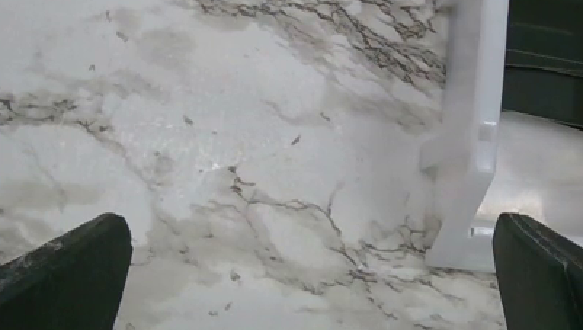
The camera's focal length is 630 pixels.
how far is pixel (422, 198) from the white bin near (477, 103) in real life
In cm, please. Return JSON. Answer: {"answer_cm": 8.4}
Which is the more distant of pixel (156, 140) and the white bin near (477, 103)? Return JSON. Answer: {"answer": "pixel (156, 140)"}
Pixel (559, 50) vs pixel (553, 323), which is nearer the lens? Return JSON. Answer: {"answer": "pixel (553, 323)"}
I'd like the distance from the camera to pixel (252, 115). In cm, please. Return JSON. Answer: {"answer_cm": 32.6}
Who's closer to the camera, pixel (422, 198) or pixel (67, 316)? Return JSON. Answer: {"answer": "pixel (67, 316)"}
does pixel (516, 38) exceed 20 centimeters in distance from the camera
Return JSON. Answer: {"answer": true}
